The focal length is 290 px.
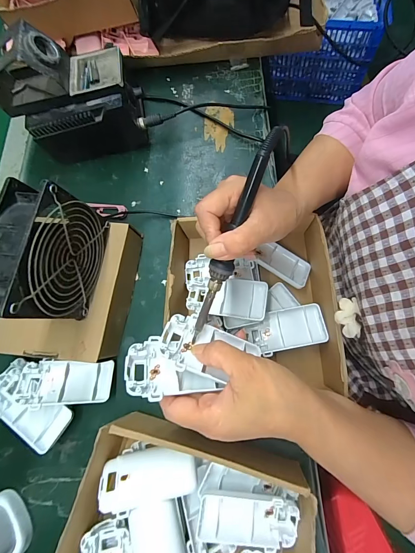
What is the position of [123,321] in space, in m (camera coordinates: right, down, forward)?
(-0.101, 0.048, 0.393)

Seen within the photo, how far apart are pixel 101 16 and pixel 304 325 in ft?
1.924

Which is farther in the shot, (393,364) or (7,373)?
(7,373)

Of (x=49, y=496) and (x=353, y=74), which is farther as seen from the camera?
(x=353, y=74)

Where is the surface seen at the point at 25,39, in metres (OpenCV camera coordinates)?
(-0.210, -0.279, 0.317)

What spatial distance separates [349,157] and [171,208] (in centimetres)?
25.3

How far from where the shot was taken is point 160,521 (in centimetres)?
32.9

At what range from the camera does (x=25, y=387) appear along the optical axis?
0.382 meters

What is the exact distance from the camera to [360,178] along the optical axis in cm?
26.0

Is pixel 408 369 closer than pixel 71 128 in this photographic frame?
Yes

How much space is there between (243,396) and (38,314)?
7.68 inches

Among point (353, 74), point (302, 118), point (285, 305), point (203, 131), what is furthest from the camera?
point (302, 118)

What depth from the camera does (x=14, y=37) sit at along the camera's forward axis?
1.064 ft

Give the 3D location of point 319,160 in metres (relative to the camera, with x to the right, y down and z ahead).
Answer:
(0.129, -0.135, 0.300)

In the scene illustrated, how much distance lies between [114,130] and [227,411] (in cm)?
38.7

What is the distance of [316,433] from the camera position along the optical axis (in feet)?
0.841

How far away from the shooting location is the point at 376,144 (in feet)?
0.755

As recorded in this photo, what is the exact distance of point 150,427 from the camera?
12.90 inches

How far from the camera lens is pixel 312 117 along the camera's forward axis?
1.257 m

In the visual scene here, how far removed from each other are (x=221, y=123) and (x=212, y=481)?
461 mm

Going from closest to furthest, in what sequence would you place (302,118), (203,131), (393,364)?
(393,364)
(203,131)
(302,118)

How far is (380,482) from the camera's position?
259 mm

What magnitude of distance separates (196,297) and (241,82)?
382 mm
